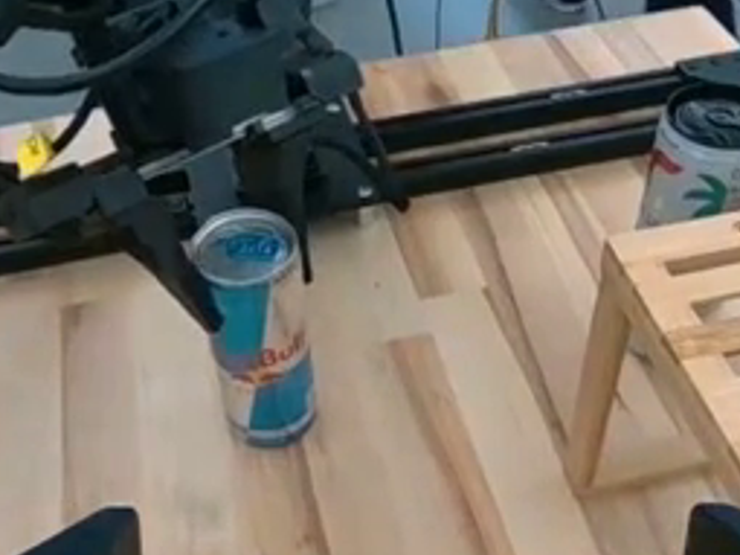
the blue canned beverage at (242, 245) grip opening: 1.9 inches
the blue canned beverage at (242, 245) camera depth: 17.8 inches
